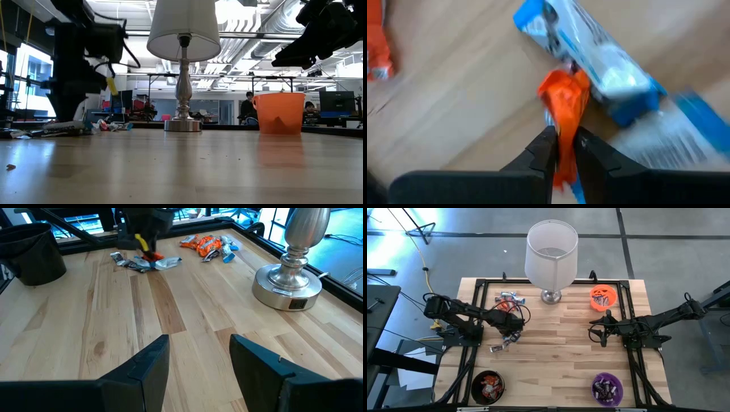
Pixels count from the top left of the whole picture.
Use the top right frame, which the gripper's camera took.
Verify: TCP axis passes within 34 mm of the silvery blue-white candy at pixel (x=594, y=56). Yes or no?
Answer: no
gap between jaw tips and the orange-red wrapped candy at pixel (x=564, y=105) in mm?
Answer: 23 mm
